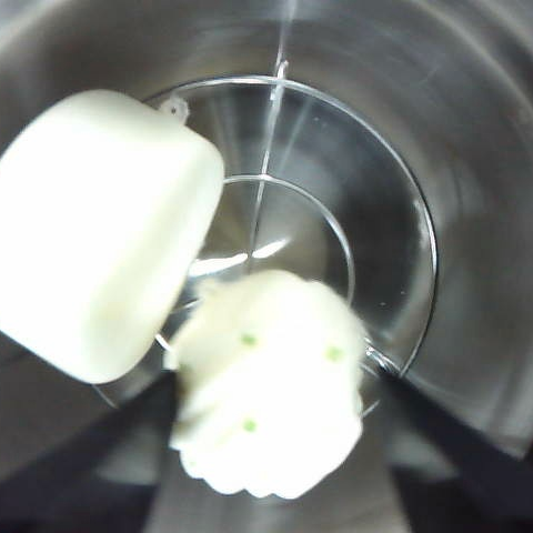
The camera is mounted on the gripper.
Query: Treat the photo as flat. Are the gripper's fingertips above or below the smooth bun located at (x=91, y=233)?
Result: below
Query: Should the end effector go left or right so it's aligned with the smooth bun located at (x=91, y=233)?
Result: left
